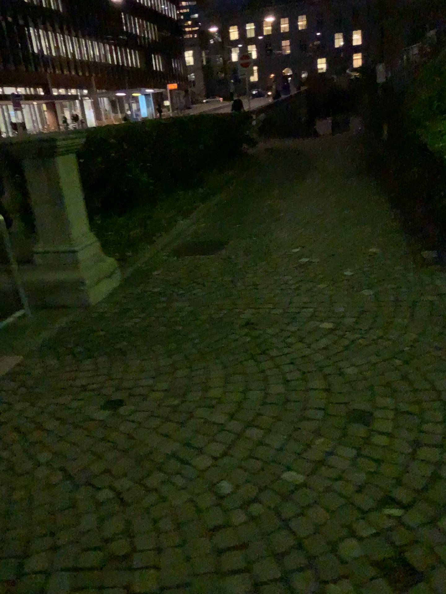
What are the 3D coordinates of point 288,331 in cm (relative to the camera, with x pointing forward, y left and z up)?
(331, -44, -28)

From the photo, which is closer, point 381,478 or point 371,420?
point 381,478

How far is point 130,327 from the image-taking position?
375 centimetres

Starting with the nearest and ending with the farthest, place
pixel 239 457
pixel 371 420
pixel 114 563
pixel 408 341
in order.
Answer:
pixel 114 563, pixel 239 457, pixel 371 420, pixel 408 341

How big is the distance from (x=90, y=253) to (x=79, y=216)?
0.35 metres

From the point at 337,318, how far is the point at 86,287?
222cm

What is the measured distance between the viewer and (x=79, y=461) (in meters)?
2.28

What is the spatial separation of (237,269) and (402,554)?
10.9ft

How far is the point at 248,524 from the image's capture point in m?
1.80

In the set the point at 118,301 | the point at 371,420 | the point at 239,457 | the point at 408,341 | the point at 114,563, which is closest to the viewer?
the point at 114,563

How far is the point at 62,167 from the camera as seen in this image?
162 inches

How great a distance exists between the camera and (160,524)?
1.85 m

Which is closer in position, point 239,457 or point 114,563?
point 114,563

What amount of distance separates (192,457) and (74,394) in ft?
3.35

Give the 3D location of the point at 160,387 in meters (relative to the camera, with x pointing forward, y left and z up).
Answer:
(2.84, 0.36, -0.56)

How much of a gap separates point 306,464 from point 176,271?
123 inches

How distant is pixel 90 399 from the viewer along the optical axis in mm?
2826

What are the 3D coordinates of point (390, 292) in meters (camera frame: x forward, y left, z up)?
(3.77, -1.29, -0.01)

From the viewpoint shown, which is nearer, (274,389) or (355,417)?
(355,417)

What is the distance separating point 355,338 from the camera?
3107 millimetres

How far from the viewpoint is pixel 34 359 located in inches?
134

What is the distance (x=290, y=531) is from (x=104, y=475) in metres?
0.87

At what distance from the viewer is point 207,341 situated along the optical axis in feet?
10.9
